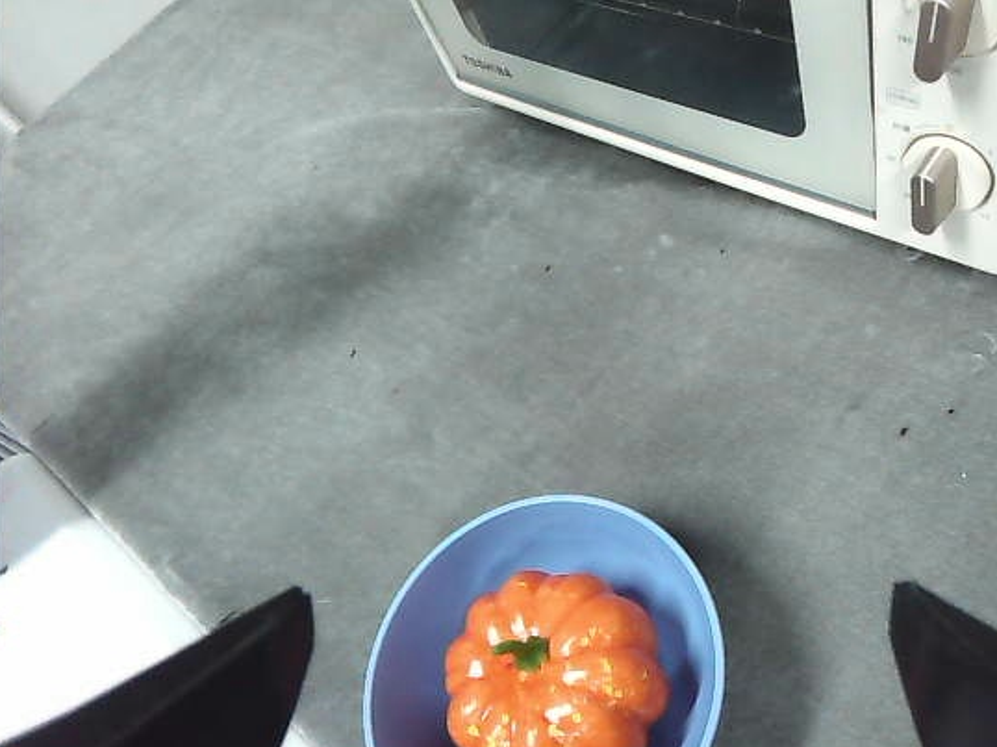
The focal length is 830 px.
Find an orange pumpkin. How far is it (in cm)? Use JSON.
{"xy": [556, 683], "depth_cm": 29.2}
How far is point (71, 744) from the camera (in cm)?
8.0
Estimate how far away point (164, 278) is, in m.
0.565
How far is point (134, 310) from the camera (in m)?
0.558
